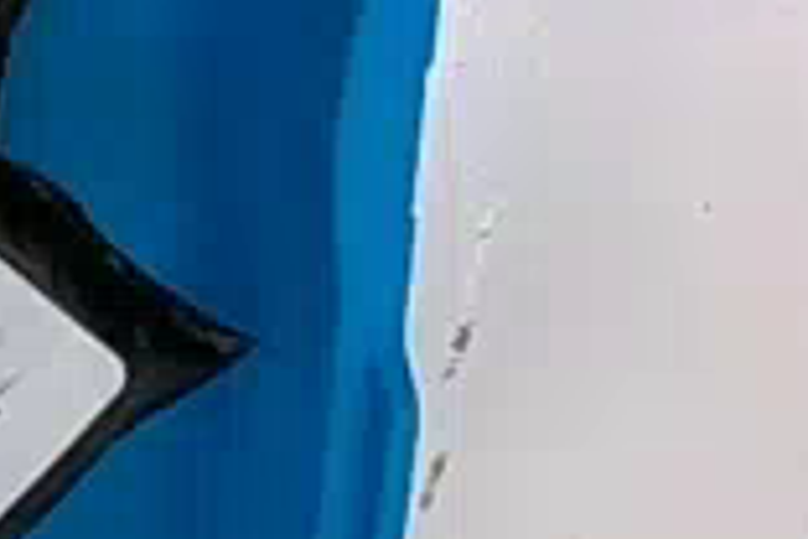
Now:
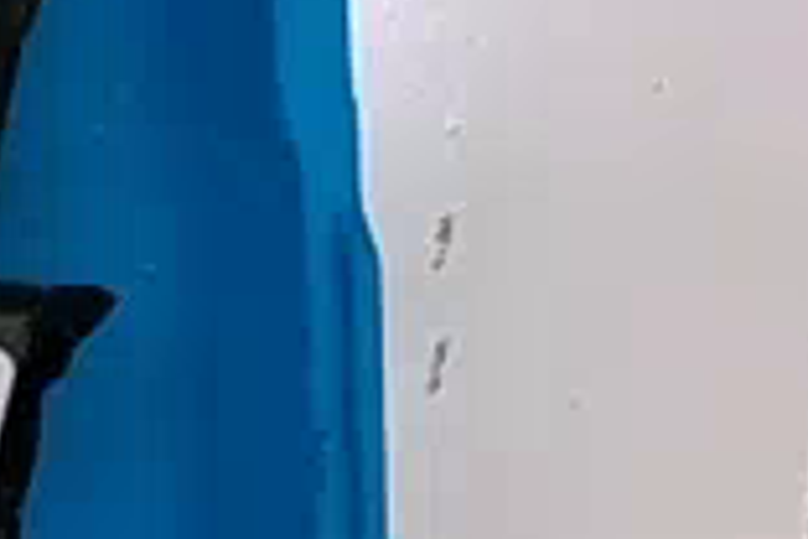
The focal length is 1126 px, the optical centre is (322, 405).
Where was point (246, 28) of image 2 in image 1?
[294, 114]
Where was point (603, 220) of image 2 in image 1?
[628, 342]
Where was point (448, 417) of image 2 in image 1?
[437, 538]
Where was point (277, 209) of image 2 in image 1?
[302, 327]
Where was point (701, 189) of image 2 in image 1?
[733, 320]
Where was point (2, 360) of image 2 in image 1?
moved
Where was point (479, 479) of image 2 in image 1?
out of view
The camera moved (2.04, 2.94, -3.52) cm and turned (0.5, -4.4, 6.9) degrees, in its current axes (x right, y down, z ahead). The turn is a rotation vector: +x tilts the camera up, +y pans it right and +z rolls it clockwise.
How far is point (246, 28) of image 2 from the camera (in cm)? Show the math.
Same point in image 1: (294, 114)
Lens distortion: small
Without the rotation = (294, 114) rotated by (-0.5, 4.4, -6.9) degrees = (346, 125)
Shift in x = 346 - 246 = 100 px
Pixels from centre = 346 - 322 = 24 px
Depth = (focal length * move right - pixels from centre * move ahead) / shift = (1126 * 2.04 - 24 * (-3.52)) / 100 = (2297.04 - (-84.48)) / 100 = 2381.52 / 100 = 23.8 cm
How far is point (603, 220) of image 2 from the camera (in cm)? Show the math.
Same point in image 1: (628, 342)
Lens distortion: small
Without the rotation = (628, 342) rotated by (-0.5, 4.4, -6.9) degrees = (713, 308)
Shift in x = 713 - 603 = 110 px
Pixels from centre = 713 - 322 = 391 px
Depth = (focal length * move right - pixels from centre * move ahead) / shift = (1126 * 2.04 - 391 * (-3.52)) / 110 = (2297.04 - (-1376.32)) / 110 = 3673.36 / 110 = 33.4 cm
